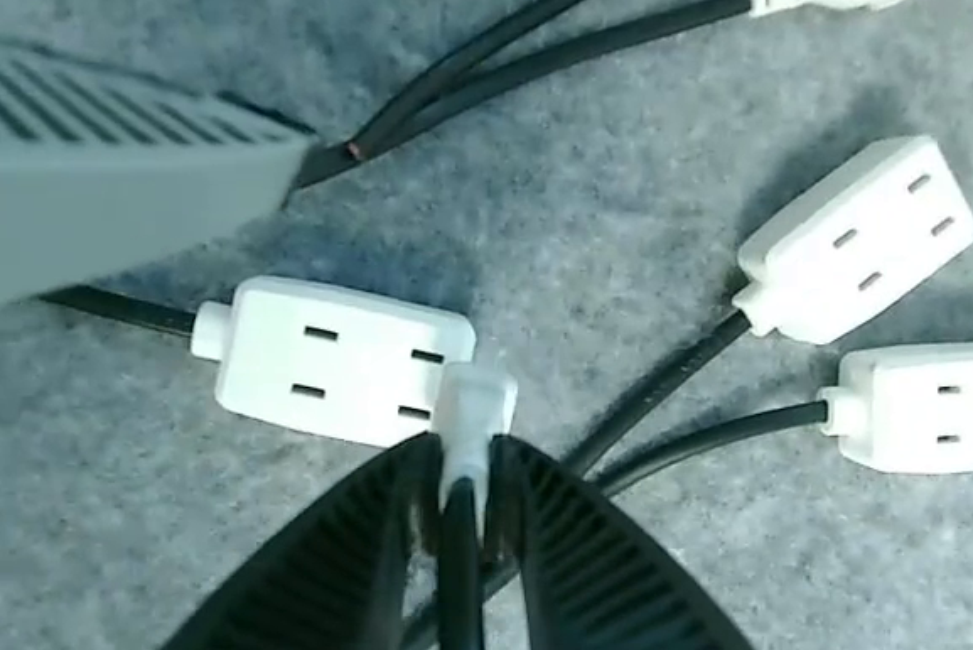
**Compare the depth of the white sockets and the white plug; which is closer to the camera?**
The white plug is nearer.

**Longest side of one of the white sockets — how long?**
My estimate is 59 mm.

**How broad is the white sockets?**
I'd put it at 34 mm.

**distance camera the outlet**
It's roughly 161 mm from the lens.

